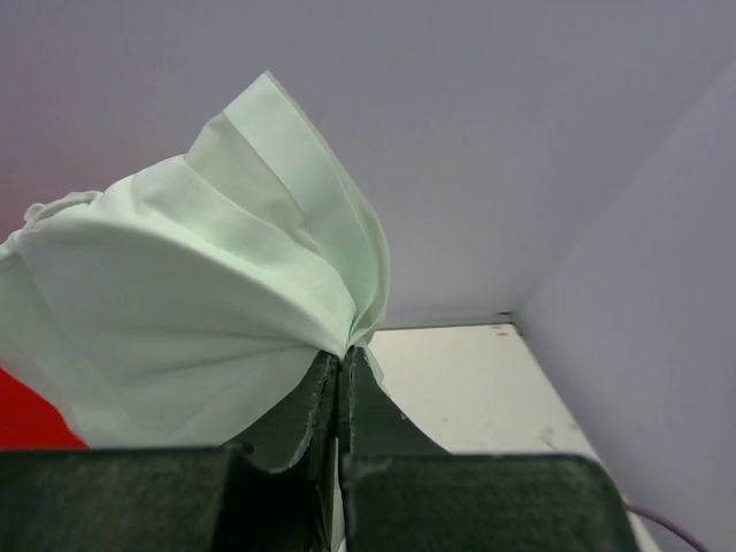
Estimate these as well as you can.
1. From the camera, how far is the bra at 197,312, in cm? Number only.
14.7
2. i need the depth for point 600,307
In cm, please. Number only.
86.6
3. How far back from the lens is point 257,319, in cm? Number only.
14.4
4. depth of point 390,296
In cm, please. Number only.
82.9
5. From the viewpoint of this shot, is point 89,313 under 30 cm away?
yes
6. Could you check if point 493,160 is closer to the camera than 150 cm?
yes
